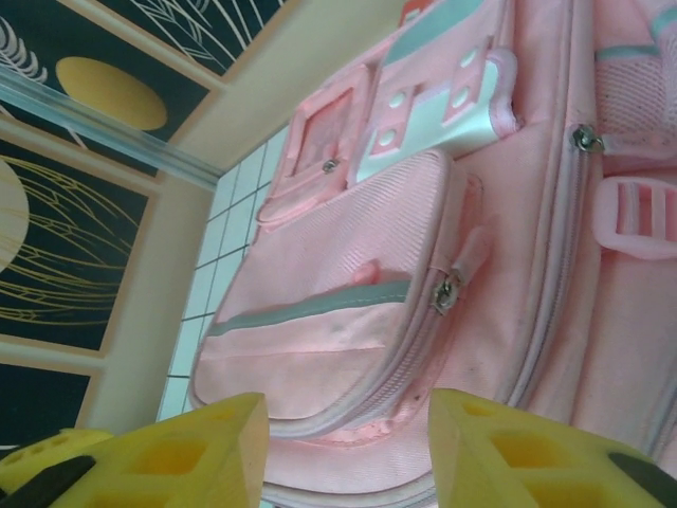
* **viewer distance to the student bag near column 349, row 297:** 18 cm
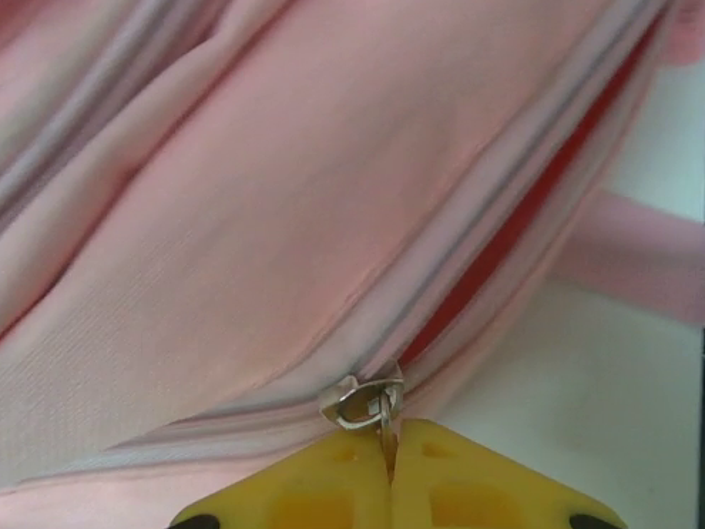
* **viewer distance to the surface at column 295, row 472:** 7 cm
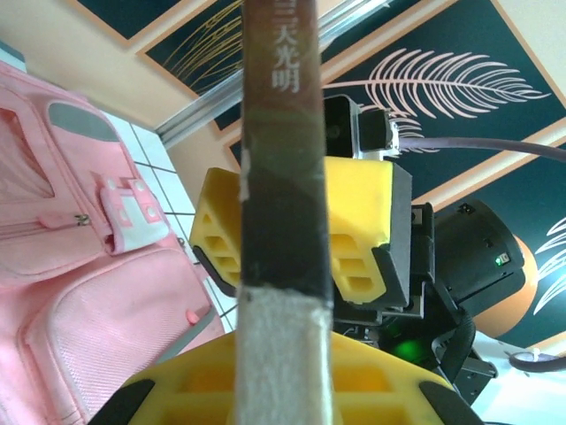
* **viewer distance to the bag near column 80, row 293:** 25 cm
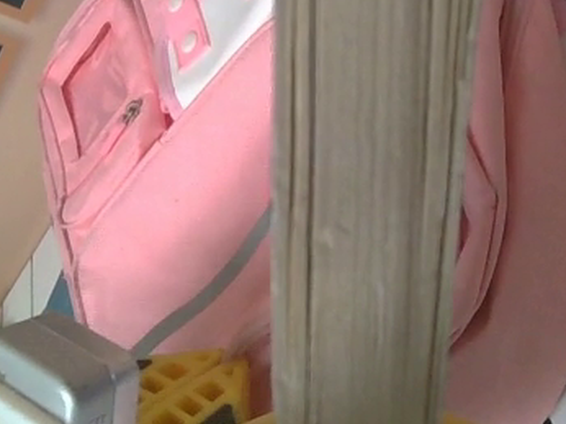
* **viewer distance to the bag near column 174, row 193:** 33 cm
